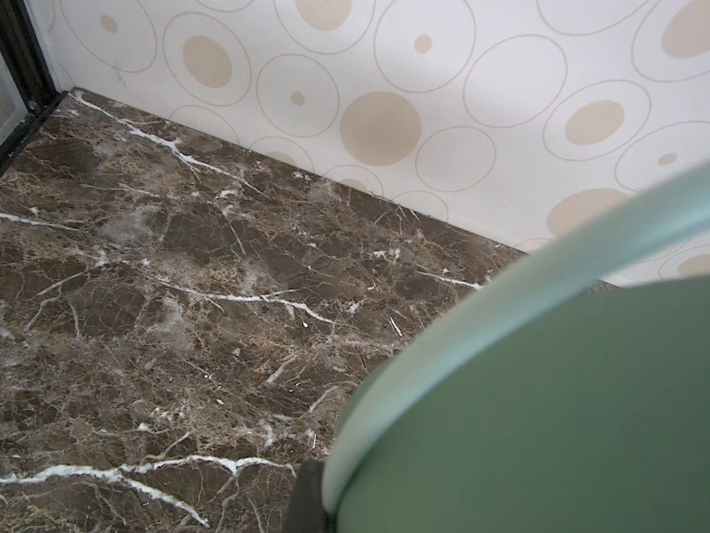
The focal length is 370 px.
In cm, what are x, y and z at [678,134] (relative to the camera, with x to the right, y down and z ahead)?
(37.0, -14.1, 45.0)

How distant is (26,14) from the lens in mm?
393

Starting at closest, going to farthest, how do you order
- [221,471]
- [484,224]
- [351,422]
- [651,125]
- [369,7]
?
1. [351,422]
2. [221,471]
3. [369,7]
4. [651,125]
5. [484,224]

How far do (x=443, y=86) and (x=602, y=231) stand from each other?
0.435 meters

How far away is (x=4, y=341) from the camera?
31.6 cm

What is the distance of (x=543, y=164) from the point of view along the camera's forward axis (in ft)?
1.657

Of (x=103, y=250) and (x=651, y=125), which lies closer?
(x=103, y=250)

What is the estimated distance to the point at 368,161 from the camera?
0.527 meters

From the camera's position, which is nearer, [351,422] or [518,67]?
[351,422]

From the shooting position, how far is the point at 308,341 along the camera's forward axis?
1.387 ft

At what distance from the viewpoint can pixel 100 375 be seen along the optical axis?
0.332 metres

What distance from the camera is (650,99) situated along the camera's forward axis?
0.422m

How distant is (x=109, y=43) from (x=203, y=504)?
1.582ft

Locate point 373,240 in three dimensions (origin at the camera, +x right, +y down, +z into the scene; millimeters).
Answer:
(24, -33, 524)

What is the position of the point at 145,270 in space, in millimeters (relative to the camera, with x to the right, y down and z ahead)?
(-231, 5, 390)

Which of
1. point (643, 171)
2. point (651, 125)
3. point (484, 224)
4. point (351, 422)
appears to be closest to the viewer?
point (351, 422)

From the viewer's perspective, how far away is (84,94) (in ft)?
1.510

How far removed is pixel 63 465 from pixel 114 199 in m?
0.262

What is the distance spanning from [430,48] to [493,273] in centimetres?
31.8

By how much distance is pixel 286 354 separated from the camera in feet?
1.333

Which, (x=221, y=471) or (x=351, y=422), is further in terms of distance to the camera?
(x=221, y=471)

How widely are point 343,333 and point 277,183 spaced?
21.6cm

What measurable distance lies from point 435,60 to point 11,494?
540 mm
